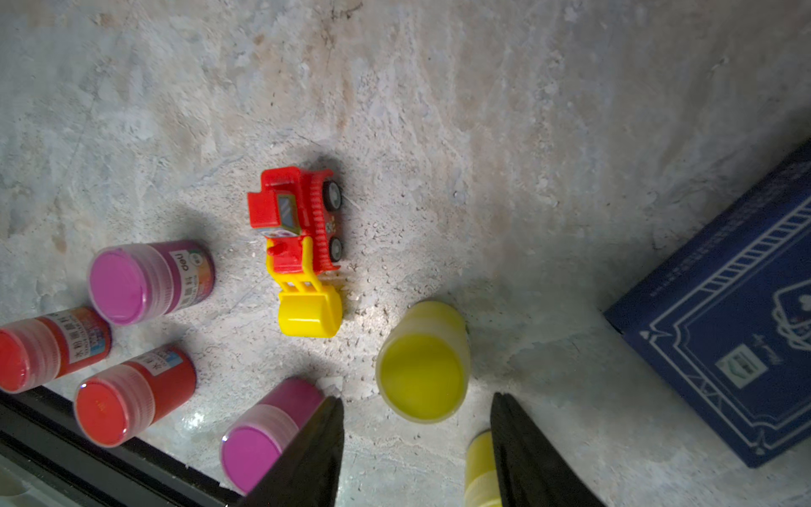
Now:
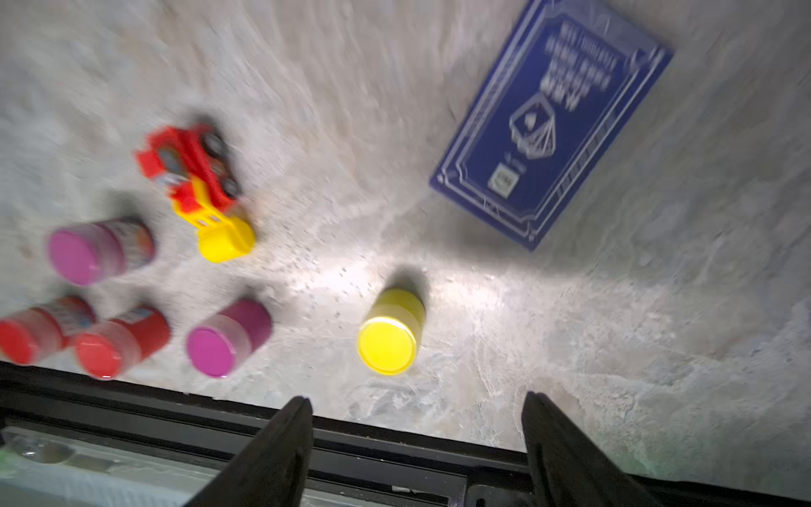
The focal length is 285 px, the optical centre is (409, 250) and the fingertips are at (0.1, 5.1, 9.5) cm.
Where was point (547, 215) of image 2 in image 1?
[794, 430]
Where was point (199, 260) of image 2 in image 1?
[261, 317]
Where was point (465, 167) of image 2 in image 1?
[688, 332]
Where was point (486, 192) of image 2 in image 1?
[710, 372]
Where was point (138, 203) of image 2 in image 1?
[210, 229]
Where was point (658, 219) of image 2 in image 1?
out of view
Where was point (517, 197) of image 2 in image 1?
[756, 393]
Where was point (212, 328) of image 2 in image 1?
[263, 430]
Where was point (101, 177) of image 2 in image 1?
[177, 188]
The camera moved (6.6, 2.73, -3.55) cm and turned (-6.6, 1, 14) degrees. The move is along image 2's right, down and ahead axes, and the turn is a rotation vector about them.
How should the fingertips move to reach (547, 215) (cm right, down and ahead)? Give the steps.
In image 1: (794, 430)
Lens distortion: small
Corrected for the turn = (794, 430) rotated by (6.6, -1, -14) degrees = (790, 295)
Parallax in x = 790 - 547 = 243 px
Pixels from centre = 790 - 409 = 381 px
Depth = (focal length * move right - pixels from centre * move ahead) / parallax = (285 * 6.6 - 381 * (-3.55)) / 243 = (1881 - (-1352.55)) / 243 = 3233.55 / 243 = 13.3 cm
Right of the camera = (x - centre x) * depth / focal length = (547 - 409) * 13.3 / 285 = 6.4 cm
Down from the camera = (y - centre y) * depth / focal length = (215 - 250) * 13.3 / 285 = -1.6 cm
From the fingertips = (right, down, depth) - fingertips = (6.4, -1.6, 13.3) - (0.1, 5.1, 9.5) = (6.3, -6.7, 3.8) cm
Is that point where the fingertips would close? no
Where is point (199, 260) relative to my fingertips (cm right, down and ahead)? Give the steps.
In image 1: (261, 317)
Lens distortion: small
Corrected for the turn = (261, 317) rotated by (6.6, -1, -14) degrees = (275, 317)
Parallax in x = 275 - 199 = 76 px
Pixels from centre = 275 - 409 = -134 px
Depth = (focal length * move right - pixels from centre * move ahead) / parallax = (285 * 6.6 - (-134) * (-3.55)) / 76 = (1881 - 475.7) / 76 = 1405.3 / 76 = 18.5 cm
Right of the camera ≈ -13.8 cm
Down from the camera ≈ 0.6 cm
From the fingertips = (right, down, depth) - fingertips = (-13.8, 0.6, 18.5) - (0.1, 5.1, 9.5) = (-13.9, -4.5, 9.0) cm
Is that point where the fingertips would close? no
